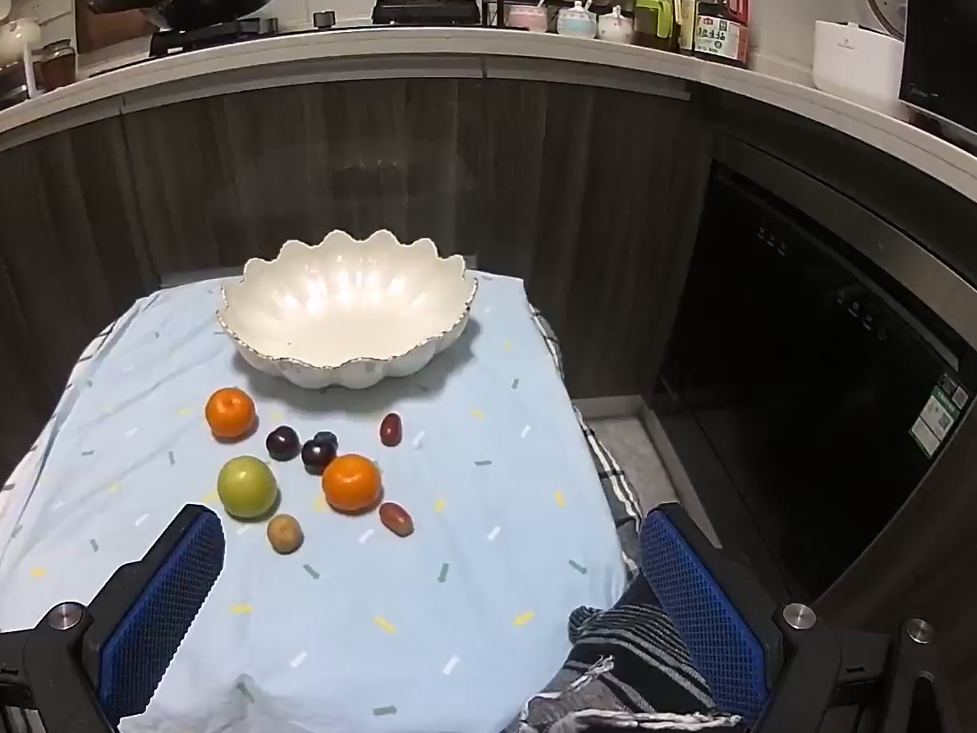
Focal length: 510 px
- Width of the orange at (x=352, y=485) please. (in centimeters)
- It's about 4.5 cm across.
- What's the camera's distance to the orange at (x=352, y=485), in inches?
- 14.6 in from the camera.
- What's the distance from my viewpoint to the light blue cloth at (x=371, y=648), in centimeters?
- That's 28.7 cm.
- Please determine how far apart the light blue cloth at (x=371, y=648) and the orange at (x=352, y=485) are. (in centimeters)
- About 12.5 cm, straight-line.
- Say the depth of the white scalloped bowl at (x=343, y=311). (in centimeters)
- It's about 61.9 cm away.
